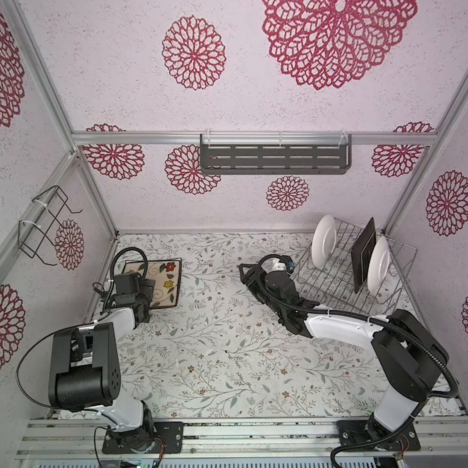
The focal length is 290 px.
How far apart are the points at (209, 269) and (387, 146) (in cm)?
76.4
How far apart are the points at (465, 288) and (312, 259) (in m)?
0.457
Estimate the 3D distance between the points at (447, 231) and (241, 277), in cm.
70.2
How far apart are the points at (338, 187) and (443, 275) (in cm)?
47.2
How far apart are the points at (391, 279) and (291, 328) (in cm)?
61.7
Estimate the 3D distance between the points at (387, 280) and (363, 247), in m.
0.257
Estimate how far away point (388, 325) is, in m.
0.514
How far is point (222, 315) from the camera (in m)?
0.990
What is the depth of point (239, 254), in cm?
116.4
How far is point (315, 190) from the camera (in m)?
1.135
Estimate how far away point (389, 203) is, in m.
1.182
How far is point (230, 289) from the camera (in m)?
1.061
